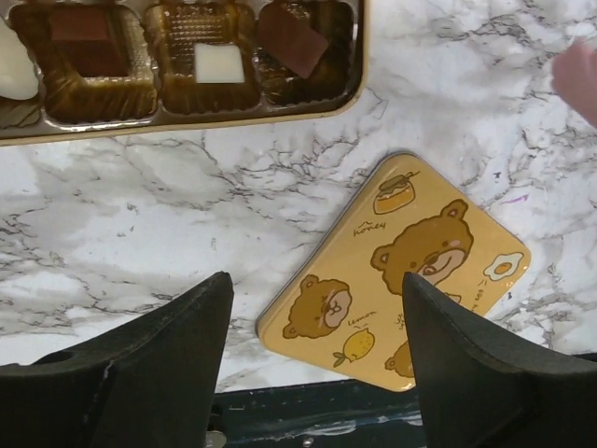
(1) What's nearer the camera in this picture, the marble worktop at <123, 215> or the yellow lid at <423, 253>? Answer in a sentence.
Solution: Of the marble worktop at <123, 215> and the yellow lid at <423, 253>, the shallower in depth is the marble worktop.
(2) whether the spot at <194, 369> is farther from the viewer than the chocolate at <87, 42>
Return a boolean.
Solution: False
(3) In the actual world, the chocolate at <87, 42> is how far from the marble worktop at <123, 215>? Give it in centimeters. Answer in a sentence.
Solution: The straight-line distance between the chocolate at <87, 42> and the marble worktop at <123, 215> is 10.7 cm.
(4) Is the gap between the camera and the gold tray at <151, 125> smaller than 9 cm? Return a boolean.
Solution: False
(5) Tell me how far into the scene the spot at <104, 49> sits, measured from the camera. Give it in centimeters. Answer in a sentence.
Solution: Looking through the camera, the spot at <104, 49> is about 17.2 cm away.
